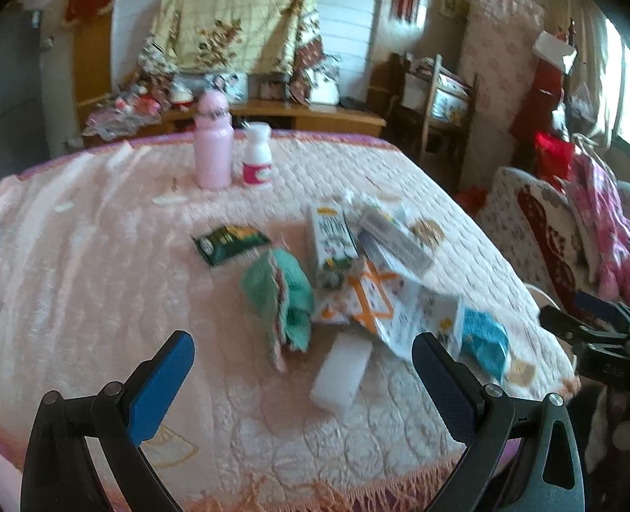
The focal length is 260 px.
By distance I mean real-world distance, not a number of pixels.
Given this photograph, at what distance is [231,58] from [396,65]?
43.08 inches

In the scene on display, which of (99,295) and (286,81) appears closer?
(99,295)

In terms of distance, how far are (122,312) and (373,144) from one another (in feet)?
2.51

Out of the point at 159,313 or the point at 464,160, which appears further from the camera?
the point at 464,160

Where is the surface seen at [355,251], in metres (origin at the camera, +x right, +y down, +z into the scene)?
(0.043, -0.005, 0.275)

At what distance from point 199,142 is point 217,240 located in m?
0.19

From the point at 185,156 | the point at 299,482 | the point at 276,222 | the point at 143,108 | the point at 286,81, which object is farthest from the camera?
the point at 286,81

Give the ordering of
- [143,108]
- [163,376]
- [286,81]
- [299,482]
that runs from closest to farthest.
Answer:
1. [163,376]
2. [299,482]
3. [143,108]
4. [286,81]

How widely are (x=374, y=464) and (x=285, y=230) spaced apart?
0.29 metres

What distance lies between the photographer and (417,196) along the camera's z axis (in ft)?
1.65

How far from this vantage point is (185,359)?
91 mm

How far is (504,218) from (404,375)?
0.98m

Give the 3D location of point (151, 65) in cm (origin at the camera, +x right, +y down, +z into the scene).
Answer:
(-88.0, -106.4, 92.8)

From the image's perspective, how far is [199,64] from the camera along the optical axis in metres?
1.12

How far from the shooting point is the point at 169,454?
0.13 metres

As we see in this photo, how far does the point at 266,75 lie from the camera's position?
1.33 meters

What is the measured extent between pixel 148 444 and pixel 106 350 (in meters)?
0.10

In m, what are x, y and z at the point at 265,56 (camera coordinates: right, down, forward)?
(-0.271, -1.169, 1.170)

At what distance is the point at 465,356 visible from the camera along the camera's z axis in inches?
8.96

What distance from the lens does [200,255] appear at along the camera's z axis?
29.1cm

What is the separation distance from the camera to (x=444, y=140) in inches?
54.65

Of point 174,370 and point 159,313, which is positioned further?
point 159,313

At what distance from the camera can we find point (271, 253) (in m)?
0.23
